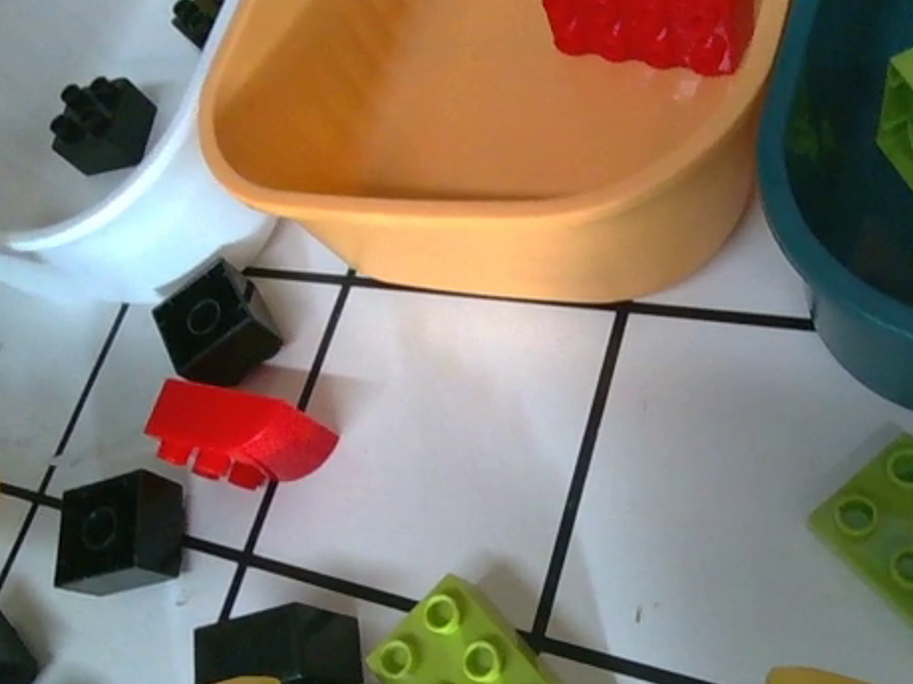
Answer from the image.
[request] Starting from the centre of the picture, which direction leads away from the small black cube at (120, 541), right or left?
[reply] right
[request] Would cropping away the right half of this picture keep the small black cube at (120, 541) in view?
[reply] yes
